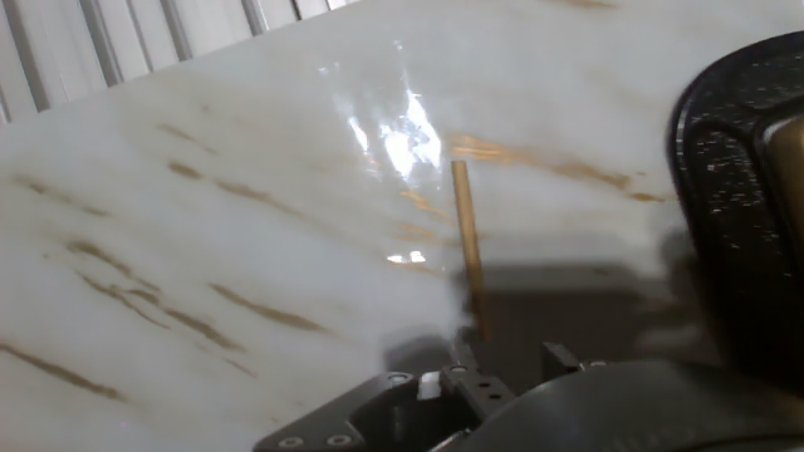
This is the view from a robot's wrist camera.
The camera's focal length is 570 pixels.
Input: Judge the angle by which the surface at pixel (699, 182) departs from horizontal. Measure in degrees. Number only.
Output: 3
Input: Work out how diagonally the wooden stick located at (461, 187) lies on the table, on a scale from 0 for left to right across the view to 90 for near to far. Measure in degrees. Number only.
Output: 82
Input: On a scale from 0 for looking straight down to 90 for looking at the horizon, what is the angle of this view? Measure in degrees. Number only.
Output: 4
